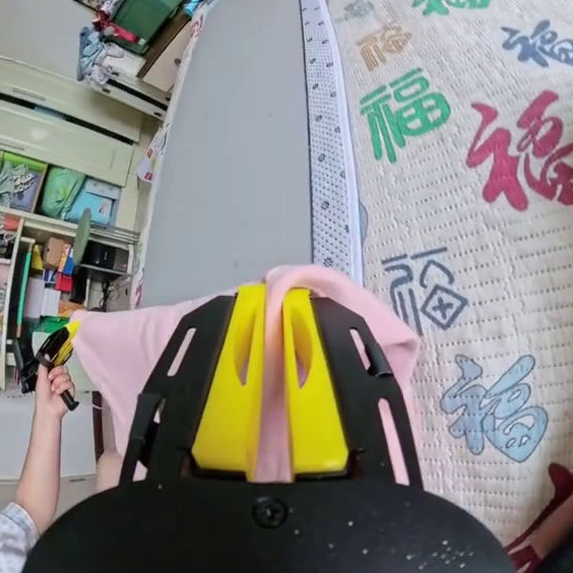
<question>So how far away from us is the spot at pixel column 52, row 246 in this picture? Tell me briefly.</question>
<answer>Roughly 1.64 metres from the viewpoint.</answer>
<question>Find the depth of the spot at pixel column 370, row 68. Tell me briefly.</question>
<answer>The depth is 0.28 metres.</answer>
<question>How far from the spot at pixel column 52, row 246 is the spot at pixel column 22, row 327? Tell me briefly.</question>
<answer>Roughly 0.63 metres in a straight line.</answer>
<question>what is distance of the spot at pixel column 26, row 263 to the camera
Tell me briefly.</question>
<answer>Looks like 1.48 metres.</answer>
